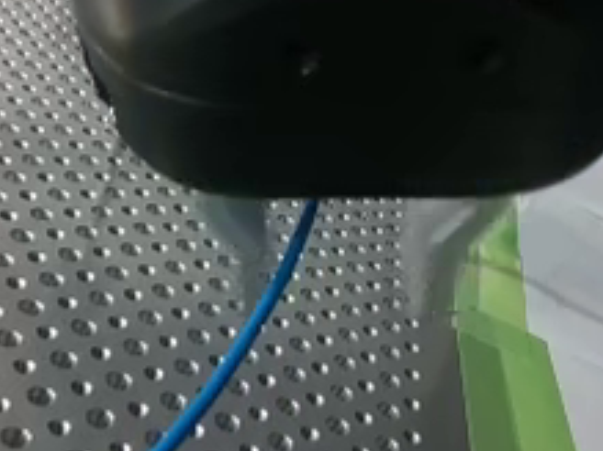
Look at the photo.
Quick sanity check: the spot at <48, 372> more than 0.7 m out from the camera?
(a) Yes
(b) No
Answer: (b)
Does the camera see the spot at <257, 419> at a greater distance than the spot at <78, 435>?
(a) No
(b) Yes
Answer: (b)
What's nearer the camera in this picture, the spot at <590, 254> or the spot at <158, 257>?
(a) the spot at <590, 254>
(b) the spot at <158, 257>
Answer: (b)
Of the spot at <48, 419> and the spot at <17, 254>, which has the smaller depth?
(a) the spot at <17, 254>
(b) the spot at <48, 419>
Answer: (b)
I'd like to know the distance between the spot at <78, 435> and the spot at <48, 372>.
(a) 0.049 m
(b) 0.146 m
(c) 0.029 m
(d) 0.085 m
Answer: (c)
